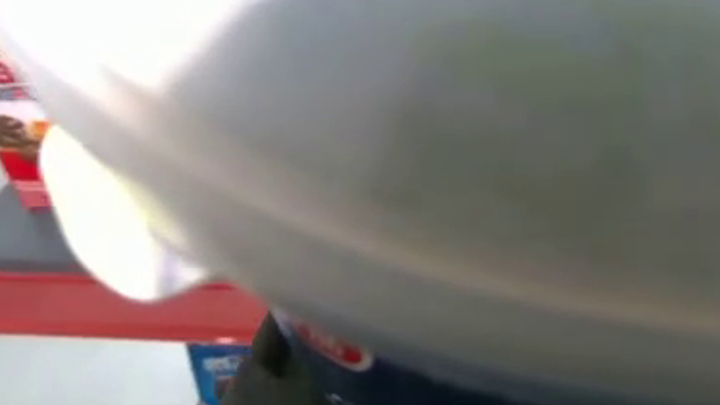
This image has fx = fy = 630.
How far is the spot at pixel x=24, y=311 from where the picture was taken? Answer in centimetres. 40.4 cm from the camera.
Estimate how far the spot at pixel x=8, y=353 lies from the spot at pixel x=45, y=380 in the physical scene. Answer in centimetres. Straight line: 12.3 cm.
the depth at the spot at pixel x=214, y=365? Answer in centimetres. Approximately 77.9 cm.
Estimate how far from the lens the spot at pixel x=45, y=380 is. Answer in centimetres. The spot at pixel x=45, y=380 sits about 135.8 cm away.
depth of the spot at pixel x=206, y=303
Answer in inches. 15.9 in from the camera.
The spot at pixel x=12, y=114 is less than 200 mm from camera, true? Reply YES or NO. NO
